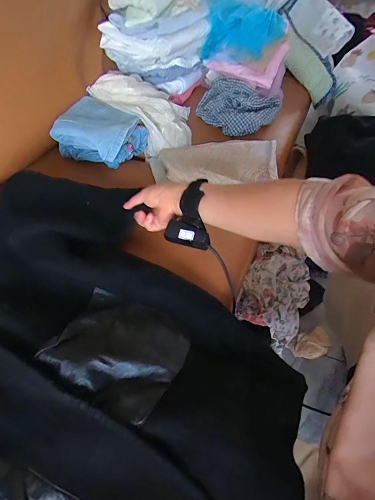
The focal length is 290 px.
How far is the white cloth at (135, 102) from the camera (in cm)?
78.0
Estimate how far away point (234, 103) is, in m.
0.730
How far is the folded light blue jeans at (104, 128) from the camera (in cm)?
72.1
